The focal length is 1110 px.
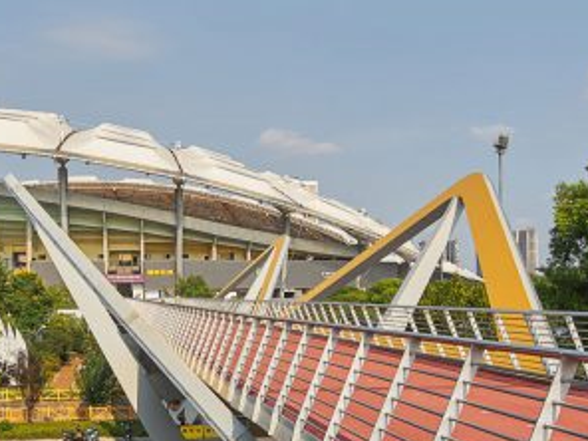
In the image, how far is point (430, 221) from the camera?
26.9 metres

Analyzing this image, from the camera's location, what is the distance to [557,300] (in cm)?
2797

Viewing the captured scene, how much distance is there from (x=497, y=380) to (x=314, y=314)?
17477 millimetres

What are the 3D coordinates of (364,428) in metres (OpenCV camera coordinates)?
(0.67, 1.98, 10.57)

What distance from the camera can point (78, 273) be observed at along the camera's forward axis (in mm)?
29987

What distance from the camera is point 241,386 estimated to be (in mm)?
14205

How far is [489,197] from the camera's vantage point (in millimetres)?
22832

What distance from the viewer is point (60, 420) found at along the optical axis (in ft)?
170

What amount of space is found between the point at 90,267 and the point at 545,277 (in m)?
12.0

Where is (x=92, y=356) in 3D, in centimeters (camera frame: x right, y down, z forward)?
(-950, 641, 5166)

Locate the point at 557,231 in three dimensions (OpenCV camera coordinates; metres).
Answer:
(6.62, 0.31, 28.61)

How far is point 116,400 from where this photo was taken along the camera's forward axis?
49845mm

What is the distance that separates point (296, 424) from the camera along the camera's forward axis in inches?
396

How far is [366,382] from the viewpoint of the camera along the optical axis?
12.9 metres
